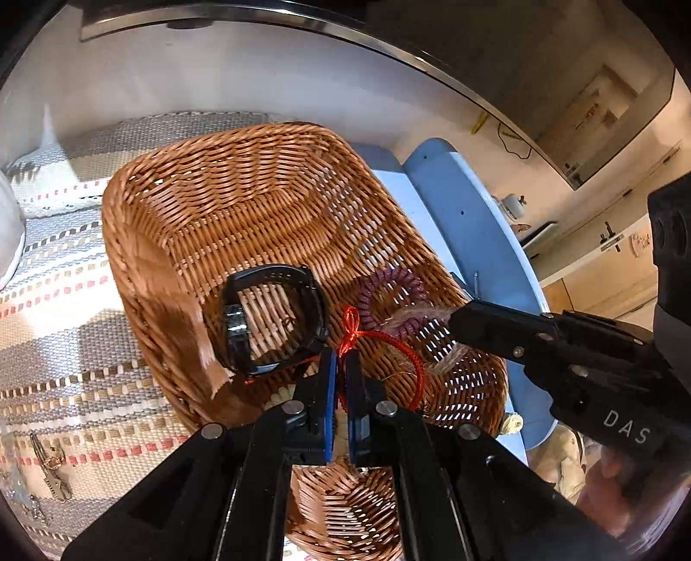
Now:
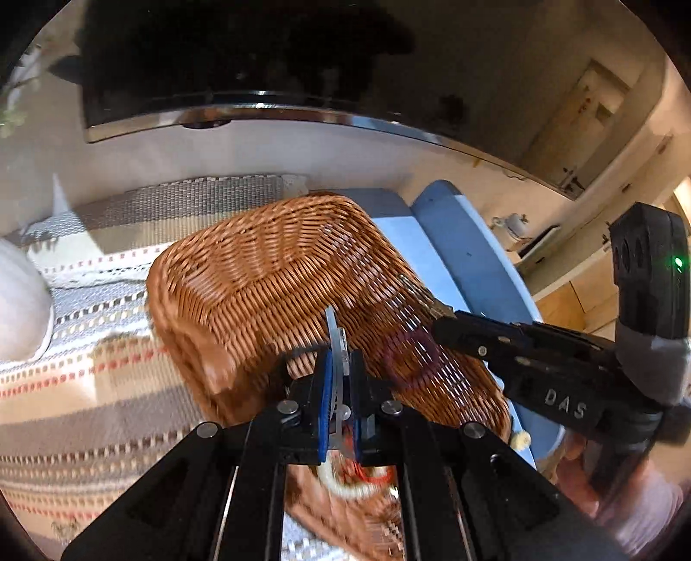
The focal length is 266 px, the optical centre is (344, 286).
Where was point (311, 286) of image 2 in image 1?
[286, 220]
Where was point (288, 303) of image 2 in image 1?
[259, 235]
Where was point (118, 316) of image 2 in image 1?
[82, 241]
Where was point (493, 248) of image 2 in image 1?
[489, 207]
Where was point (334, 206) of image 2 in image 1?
[315, 137]
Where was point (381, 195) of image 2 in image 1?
[372, 150]
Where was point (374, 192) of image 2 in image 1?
[366, 146]
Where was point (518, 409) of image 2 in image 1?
[510, 389]
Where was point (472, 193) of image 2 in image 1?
[470, 165]
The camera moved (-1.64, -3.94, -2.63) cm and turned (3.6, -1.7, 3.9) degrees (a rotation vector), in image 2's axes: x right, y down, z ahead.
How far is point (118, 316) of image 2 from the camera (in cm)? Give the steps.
Match in image 1: (82, 241)
Lens distortion: too large to triangulate
Depth ≈ 16.9 cm
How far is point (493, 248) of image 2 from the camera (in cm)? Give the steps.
Match in image 1: (489, 207)
Lens distortion: too large to triangulate
Depth ≈ 28.8 cm
